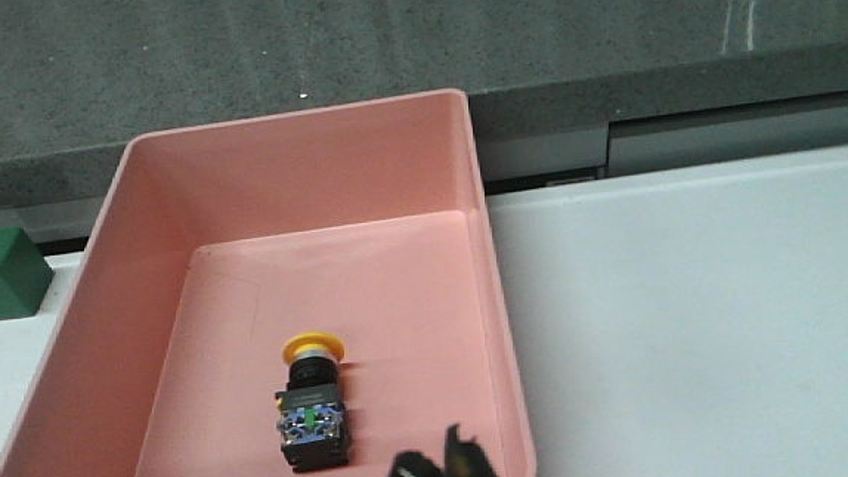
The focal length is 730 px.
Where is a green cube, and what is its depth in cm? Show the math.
Location: (5, 270)
Endpoints: (6, 228), (6, 318)
Span in pixels = 318 − 228 = 90 px
Actual span ≈ 6.7 cm
Depth = focal length × actual span ÷ span in pixels = 730 × 6.7 ÷ 90 = 54.3 cm
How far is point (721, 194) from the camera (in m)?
0.547
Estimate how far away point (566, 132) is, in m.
0.559
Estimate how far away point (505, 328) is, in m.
0.343
